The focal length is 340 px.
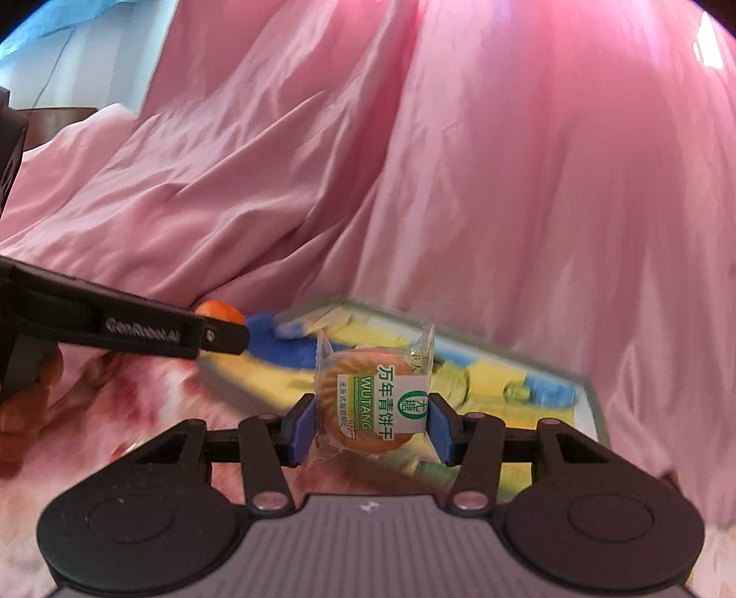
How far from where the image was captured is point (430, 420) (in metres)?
0.12

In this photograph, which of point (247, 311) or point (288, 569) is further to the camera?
point (247, 311)

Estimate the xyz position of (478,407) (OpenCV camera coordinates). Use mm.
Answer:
(109, 89, 331)

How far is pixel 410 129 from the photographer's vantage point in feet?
1.17

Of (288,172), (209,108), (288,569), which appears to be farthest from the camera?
(209,108)

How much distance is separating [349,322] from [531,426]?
0.886 ft

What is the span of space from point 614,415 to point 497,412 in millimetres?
168

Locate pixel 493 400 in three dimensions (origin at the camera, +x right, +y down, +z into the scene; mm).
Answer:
(131, 86, 347)

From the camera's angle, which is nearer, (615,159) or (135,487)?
(135,487)

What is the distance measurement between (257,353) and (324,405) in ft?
0.76

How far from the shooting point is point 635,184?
1.085ft

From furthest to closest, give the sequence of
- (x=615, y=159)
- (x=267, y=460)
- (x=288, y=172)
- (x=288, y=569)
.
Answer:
(x=288, y=172) > (x=615, y=159) > (x=267, y=460) > (x=288, y=569)

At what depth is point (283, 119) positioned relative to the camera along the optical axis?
0.44 m

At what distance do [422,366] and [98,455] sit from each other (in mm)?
342

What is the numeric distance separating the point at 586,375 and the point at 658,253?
0.673 ft

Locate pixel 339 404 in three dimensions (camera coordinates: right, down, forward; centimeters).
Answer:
(-1.2, 3.0, 12.0)

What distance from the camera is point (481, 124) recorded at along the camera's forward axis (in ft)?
1.04

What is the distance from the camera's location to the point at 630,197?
33.6 cm

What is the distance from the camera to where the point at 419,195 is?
0.37 metres

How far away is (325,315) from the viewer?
45.1cm

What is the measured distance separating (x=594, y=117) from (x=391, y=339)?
416 mm

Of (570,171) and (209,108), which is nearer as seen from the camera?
(570,171)

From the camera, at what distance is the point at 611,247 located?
352 millimetres
